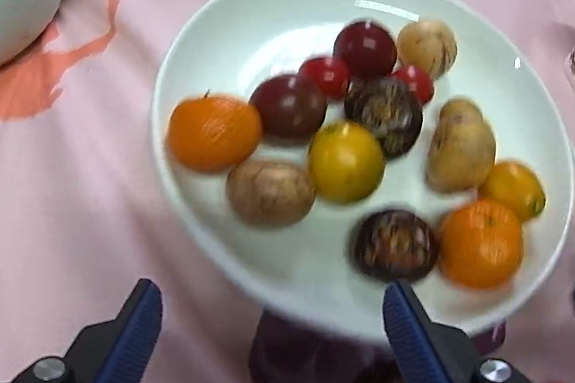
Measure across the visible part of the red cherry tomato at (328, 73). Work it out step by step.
Real size ≈ 2.8 cm
Opposite edges: (311, 58), (347, 90)
Apparent size = √((347 - 311)² + (90 - 58)²) = 48 px
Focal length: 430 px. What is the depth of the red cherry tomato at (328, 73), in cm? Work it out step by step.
Depth = focal length × real size / apparent size = 430 × 2.8 / 48 = 25.1 cm
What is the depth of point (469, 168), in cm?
20.9
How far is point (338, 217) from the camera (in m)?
0.23
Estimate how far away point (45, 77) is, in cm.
25.1
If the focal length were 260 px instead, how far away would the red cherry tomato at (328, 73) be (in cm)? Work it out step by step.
Depth = focal length × real size / apparent size = 260 × 2.8 / 48 = 15.2 cm
